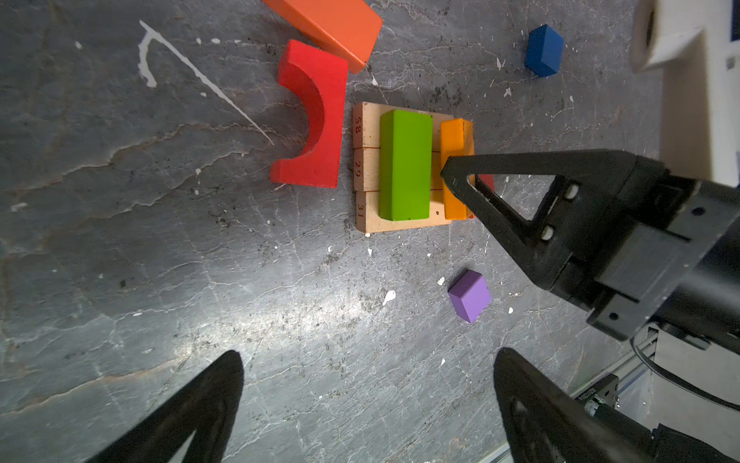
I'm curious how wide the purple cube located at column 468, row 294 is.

I'd estimate 4 cm.

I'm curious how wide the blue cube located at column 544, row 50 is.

I'd estimate 3 cm.

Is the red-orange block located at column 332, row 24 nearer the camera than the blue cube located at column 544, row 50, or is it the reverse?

It's the red-orange block.

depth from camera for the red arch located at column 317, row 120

Around 14 cm.

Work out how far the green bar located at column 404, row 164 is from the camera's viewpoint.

Roughly 15 cm.

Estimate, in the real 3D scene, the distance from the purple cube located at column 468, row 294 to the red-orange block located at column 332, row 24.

About 20 cm, straight-line.

